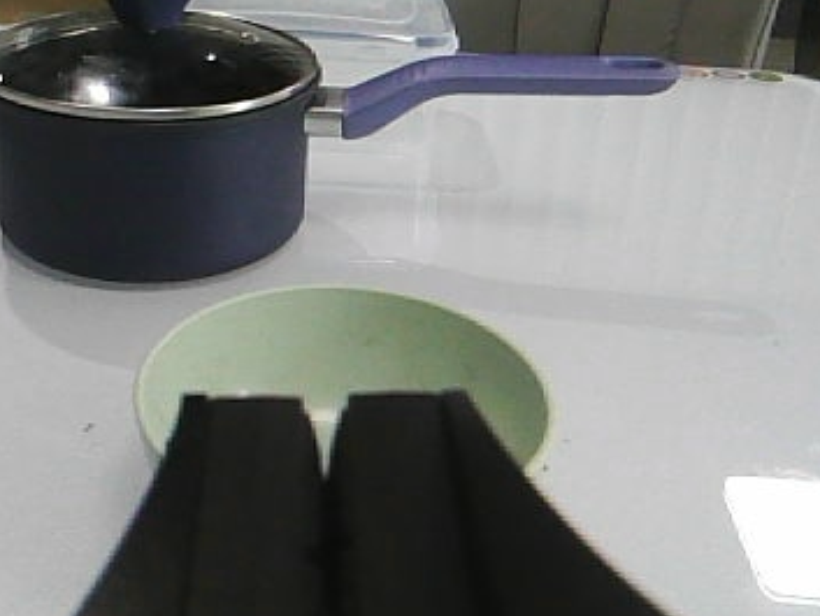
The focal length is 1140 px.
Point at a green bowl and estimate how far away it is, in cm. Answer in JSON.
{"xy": [342, 366], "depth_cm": 43.4}
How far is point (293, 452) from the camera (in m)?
0.10
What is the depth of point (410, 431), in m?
0.11
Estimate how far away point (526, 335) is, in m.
0.52
